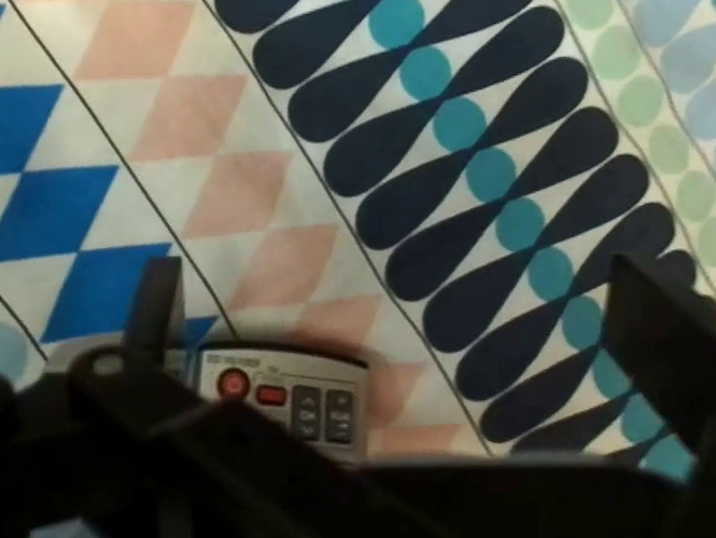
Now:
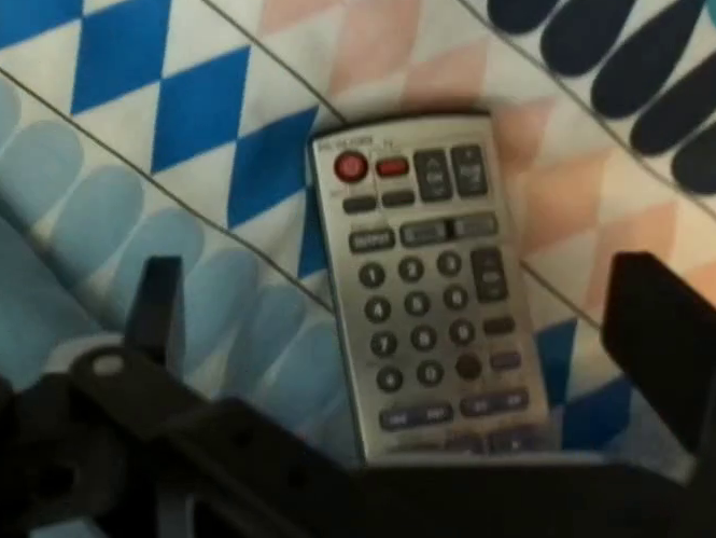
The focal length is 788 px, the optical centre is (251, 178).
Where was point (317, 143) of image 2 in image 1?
[207, 353]
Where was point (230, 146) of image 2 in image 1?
hidden
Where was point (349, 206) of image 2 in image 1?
hidden
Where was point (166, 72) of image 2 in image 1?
[85, 246]
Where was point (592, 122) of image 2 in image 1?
[452, 397]
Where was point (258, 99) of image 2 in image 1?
hidden
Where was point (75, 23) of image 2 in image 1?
[14, 176]
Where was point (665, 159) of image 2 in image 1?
[505, 446]
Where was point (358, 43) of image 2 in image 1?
[268, 269]
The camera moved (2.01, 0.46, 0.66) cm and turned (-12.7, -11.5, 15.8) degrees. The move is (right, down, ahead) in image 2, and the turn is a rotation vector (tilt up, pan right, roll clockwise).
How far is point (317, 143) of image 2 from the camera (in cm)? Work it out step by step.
In image 1: (207, 353)
Lens distortion: small
Without the rotation = (207, 353) rotated by (12.7, 11.5, -15.8) degrees = (389, 162)
Disparity in x = 389 - 317 = 72 px
Pixels from centre = 389 - 251 = 138 px
Depth = (focal length * move right - pixels from centre * move ahead) / disparity = (788 * 2.01 - 138 * 0.66) / 72 = (1583.88 - 91.08) / 72 = 1492.8 / 72 = 20.7 cm
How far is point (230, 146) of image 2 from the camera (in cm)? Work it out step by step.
In image 1: hidden, so can't triangulate
Depth ~ 20.7 cm
